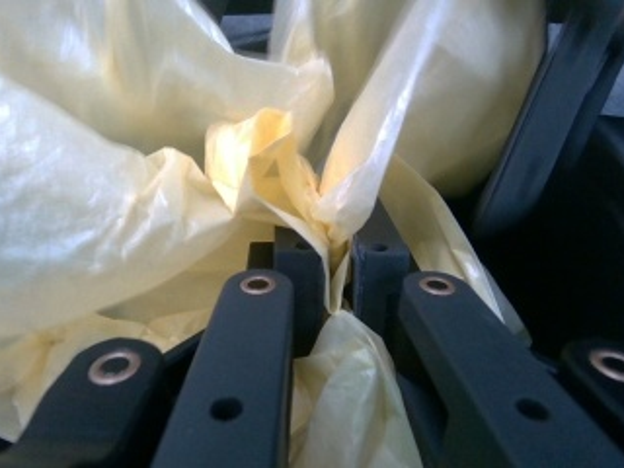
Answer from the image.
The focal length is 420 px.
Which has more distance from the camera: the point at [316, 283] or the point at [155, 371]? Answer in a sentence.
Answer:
Between the point at [155, 371] and the point at [316, 283], the one lying at greater depth is the point at [316, 283].
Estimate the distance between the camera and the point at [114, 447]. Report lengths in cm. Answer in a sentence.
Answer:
The point at [114, 447] has a depth from the camera of 4.9 cm.
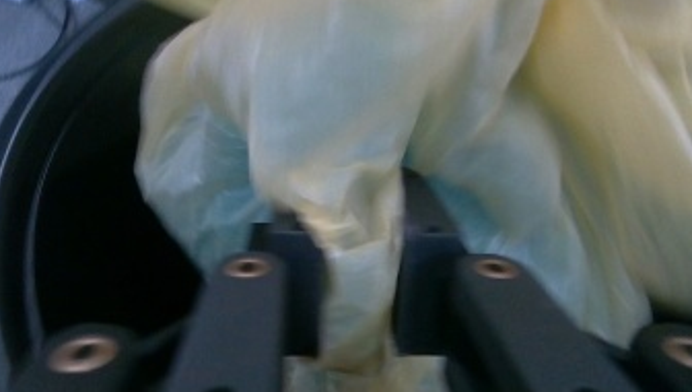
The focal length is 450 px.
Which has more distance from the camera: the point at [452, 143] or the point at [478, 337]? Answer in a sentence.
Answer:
Between the point at [478, 337] and the point at [452, 143], the one lying at greater depth is the point at [452, 143].
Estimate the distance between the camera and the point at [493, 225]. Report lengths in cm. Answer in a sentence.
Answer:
The point at [493, 225] has a depth from the camera of 11.7 cm.
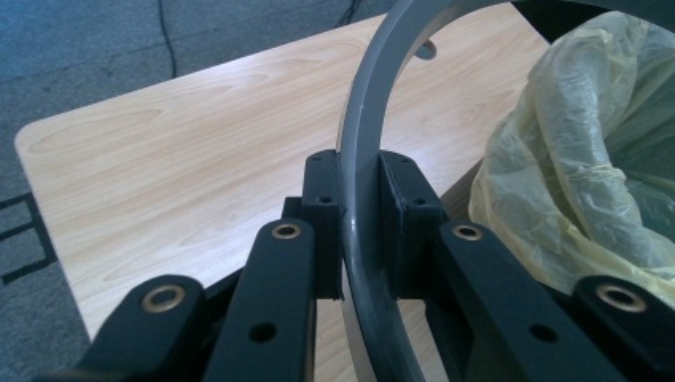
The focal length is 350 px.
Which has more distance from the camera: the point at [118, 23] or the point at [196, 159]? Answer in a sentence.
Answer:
Between the point at [196, 159] and the point at [118, 23], the one lying at greater depth is the point at [118, 23].
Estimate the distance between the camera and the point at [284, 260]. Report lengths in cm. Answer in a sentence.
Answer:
The point at [284, 260] has a depth from the camera of 6.6 cm.
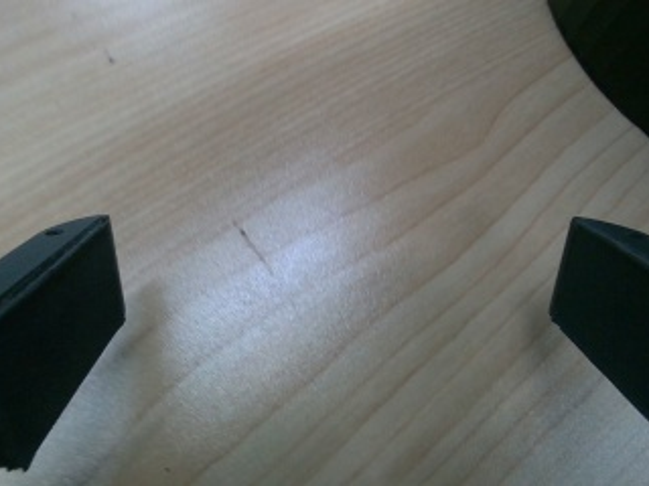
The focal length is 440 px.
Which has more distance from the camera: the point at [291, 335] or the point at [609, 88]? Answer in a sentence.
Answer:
Between the point at [609, 88] and the point at [291, 335], the one lying at greater depth is the point at [609, 88].
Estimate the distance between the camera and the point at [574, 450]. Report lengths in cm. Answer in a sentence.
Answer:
The point at [574, 450] has a depth from the camera of 10.4 cm.
